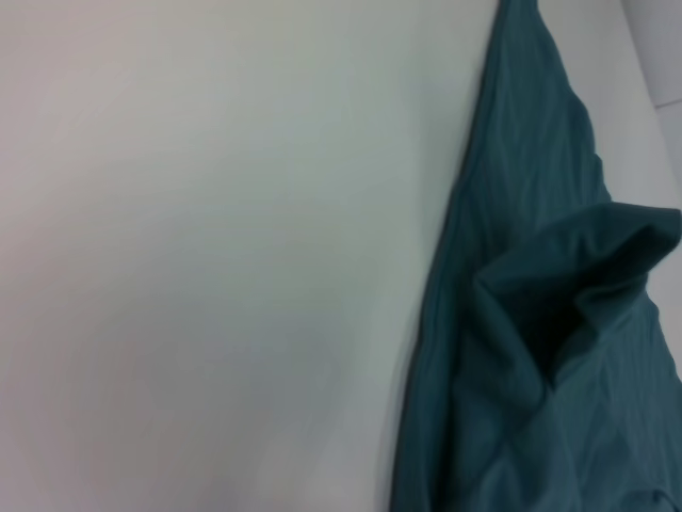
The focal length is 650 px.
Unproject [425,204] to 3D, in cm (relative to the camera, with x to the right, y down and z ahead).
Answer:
(3.7, -2.3, 26.6)

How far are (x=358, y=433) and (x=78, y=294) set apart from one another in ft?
0.335

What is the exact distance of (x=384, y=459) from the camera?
0.680ft

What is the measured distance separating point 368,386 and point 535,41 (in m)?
0.322

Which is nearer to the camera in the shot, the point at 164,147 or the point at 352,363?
the point at 164,147

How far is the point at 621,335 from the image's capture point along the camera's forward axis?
0.505 m

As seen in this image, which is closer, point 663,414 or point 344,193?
point 344,193

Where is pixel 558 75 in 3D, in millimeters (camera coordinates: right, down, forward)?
(162, -134, 472)

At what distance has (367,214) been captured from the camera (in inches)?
8.85

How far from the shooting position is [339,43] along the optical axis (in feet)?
0.753

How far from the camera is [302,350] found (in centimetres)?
18.2

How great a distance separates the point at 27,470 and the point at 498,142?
28.3 cm

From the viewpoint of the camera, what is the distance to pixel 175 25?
163 millimetres

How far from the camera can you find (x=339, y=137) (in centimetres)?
21.9

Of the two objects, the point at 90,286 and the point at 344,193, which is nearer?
the point at 90,286

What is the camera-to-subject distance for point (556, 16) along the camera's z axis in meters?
0.512

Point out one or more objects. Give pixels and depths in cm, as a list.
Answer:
- loose sleeve pocket bunched open (597, 277): 26.0 cm

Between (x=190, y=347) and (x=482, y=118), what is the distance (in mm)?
229
